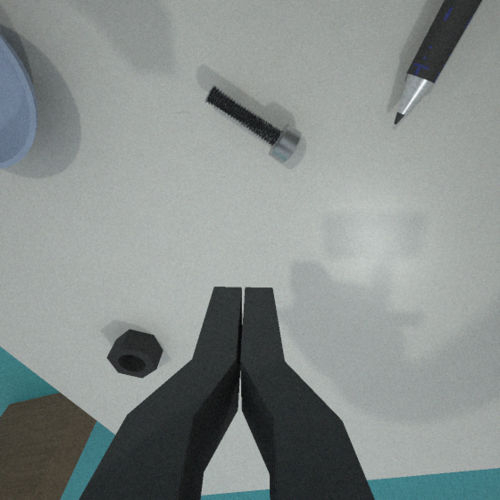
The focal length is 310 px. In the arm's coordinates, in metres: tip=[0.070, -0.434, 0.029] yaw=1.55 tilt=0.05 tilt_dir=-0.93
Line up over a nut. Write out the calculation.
Nut: at (137, 347)
Where the gripper would land: (257, 189)
Offset right in the image ~ -0.101 m
Offset up in the image ~ -0.140 m
Image right, in the arm's axes = (cos(yaw), sin(yaw)) = (cos(1.55), sin(1.55)) = (0.021, 1.000)
Image up, in the arm's axes = (-sin(yaw), cos(yaw)) = (-1.000, 0.021)
Move = offset right * image right + offset up * image up = -0.101 * (0.021, 1.000) + (-0.140) * (-1.000, 0.021) = (0.138, -0.104) m
Goal = tip + move = (0.070, -0.434) + (0.138, -0.104) = (0.208, -0.538) m
Length of the move = sqrt(0.138**2 + (-0.104)**2) = 0.173 m
Lined up before moving (within 0.02 m)? 0.173 >= 0.02, so no
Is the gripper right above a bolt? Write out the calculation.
Bolt: at (259, 126)
Where the gripper would land: (257, 189)
Offset right in the image ~ 0.001 m
Offset up in the image ~ 0.041 m
Image right, in the arm's axes = (cos(yaw), sin(yaw)) = (cos(1.55), sin(1.55)) = (0.021, 1.000)
Image up, in the arm's axes = (-sin(yaw), cos(yaw)) = (-1.000, 0.021)
Move = offset right * image right + offset up * image up = 0.001 * (0.021, 1.000) + 0.041 * (-1.000, 0.021) = (-0.041, 0.002) m
Goal = tip + move = (0.070, -0.434) + (-0.041, 0.002) = (0.029, -0.432) m
Length of the move = sqrt((-0.041)**2 + 0.002**2) = 0.041 m
Lined up (within 0.02 m)? 0.041 >= 0.02, so no
